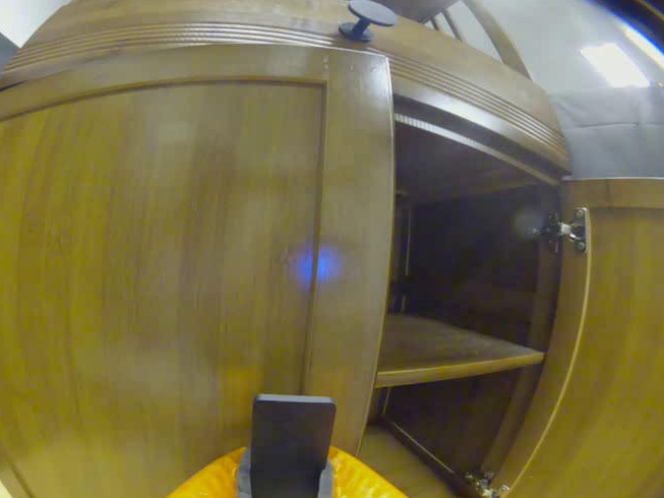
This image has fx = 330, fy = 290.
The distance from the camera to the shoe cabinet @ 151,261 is 10.4 cm.
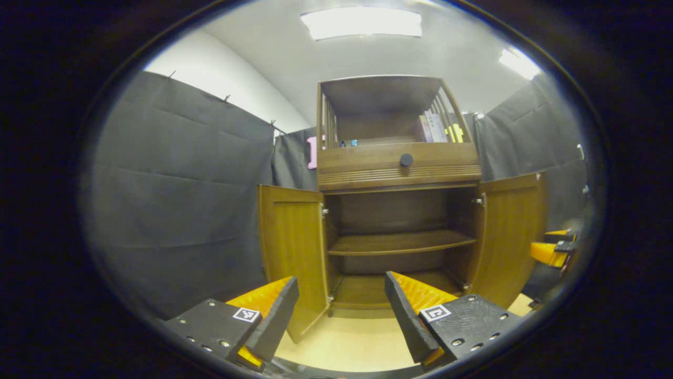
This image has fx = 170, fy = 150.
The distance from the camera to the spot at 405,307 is 8.1 cm.
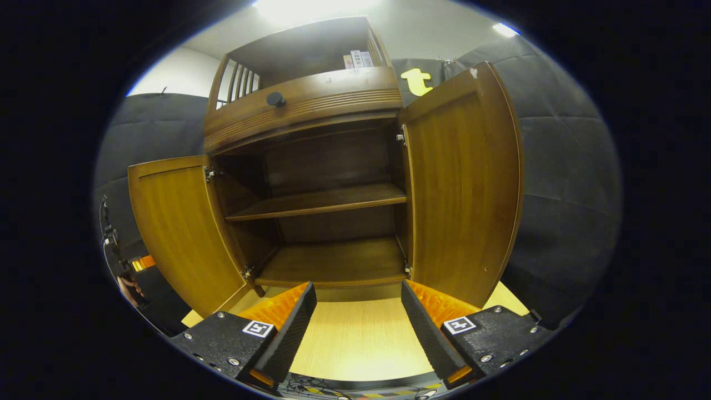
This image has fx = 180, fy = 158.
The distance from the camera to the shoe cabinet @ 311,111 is 34.4 cm.
